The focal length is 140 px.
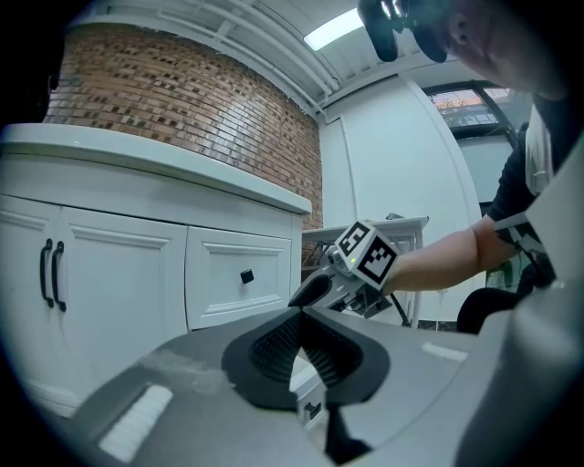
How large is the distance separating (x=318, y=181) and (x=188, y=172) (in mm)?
1303

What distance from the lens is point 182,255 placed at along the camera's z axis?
9.10 inches

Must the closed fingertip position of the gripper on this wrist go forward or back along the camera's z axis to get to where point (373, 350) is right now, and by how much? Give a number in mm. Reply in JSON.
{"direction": "back", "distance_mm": 65}

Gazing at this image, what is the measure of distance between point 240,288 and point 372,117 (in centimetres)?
179.1

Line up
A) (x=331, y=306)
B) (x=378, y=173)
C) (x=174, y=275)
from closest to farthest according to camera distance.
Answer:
(x=331, y=306) → (x=174, y=275) → (x=378, y=173)

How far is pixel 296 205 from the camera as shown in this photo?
1.410 feet

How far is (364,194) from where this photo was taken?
1090 millimetres

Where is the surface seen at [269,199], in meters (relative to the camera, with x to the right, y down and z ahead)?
(-0.066, -0.099, 0.372)

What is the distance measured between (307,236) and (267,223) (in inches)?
16.67

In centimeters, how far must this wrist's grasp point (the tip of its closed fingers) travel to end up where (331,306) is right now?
9.8

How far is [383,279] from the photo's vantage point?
0.167 metres

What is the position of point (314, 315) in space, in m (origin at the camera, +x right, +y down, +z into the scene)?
(0.015, 0.058, 0.090)

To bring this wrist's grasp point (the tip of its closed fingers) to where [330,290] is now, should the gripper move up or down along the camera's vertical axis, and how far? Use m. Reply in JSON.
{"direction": "down", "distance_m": 0.031}

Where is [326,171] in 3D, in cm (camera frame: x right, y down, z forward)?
(34.6, -67.8, 136.2)

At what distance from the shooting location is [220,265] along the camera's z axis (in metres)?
0.286

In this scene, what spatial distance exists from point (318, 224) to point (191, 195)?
1146mm

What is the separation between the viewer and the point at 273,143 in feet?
3.254

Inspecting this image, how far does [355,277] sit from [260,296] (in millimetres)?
268

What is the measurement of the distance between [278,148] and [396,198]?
103.4 cm

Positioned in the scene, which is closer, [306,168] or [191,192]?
[191,192]

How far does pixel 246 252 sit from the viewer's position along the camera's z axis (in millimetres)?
334

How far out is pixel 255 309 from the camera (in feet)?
1.110

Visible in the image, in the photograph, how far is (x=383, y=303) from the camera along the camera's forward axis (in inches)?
8.17

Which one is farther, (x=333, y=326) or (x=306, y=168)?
(x=306, y=168)

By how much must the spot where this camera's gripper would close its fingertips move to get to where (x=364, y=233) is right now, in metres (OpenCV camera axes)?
(0.088, -0.055, 0.064)

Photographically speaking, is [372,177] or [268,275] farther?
[372,177]

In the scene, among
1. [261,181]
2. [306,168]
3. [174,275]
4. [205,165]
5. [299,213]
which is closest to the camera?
[174,275]
